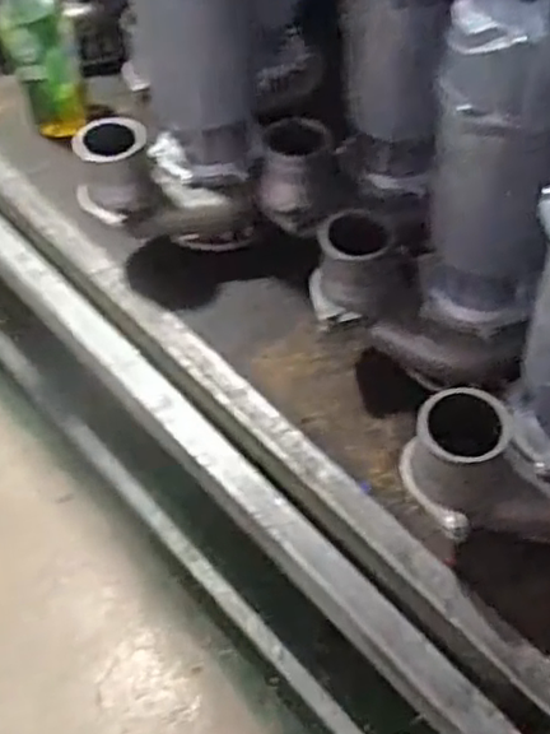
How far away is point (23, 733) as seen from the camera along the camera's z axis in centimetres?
145.9

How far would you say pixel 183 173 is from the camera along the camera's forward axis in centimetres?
98.9

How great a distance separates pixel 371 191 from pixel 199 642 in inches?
37.26

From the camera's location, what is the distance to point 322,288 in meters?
0.846

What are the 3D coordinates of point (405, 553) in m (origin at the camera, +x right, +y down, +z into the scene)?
(0.125, 0.179, 0.759)

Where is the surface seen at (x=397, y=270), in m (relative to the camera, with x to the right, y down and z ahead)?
(0.126, -0.098, 0.833)

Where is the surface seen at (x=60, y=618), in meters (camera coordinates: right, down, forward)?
(-0.415, 0.487, 1.552)

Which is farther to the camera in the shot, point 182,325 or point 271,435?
point 182,325

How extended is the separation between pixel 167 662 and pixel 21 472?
1.738 ft

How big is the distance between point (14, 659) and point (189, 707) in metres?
0.364

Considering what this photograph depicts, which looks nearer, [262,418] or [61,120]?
[262,418]

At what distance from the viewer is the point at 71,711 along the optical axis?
144.5 centimetres

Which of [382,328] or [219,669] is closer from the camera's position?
[382,328]

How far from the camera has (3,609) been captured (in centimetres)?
160.1

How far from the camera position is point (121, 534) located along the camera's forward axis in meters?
1.645

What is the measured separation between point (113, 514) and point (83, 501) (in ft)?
0.238

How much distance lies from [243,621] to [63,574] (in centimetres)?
43.5

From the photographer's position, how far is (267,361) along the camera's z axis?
0.912m

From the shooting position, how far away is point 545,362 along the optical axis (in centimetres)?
63.1

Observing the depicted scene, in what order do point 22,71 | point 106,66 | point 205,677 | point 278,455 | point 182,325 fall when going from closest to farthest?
1. point 278,455
2. point 182,325
3. point 22,71
4. point 106,66
5. point 205,677

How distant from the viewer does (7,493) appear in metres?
1.717

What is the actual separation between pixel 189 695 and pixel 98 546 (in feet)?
1.177

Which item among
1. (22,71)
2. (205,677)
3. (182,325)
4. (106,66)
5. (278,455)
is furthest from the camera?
(205,677)
